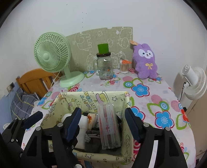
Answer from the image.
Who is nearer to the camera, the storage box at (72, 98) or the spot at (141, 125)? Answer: spot at (141, 125)
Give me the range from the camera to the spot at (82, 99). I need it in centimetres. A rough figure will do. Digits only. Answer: 21
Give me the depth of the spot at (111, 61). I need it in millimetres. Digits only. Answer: 379
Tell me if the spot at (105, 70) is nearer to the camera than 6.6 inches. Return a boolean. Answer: False
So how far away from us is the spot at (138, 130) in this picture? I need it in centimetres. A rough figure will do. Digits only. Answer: 7
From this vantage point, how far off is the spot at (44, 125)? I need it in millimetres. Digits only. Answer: 135
